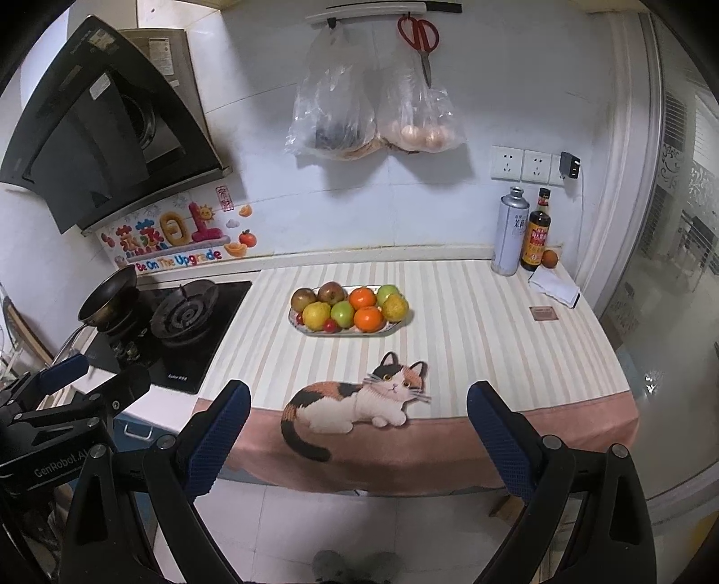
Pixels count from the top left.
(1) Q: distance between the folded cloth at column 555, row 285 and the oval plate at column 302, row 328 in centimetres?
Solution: 68 cm
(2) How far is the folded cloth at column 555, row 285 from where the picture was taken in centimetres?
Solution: 62 cm
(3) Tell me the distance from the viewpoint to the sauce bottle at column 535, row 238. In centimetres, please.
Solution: 63 cm
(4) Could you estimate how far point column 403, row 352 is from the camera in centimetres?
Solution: 57 cm
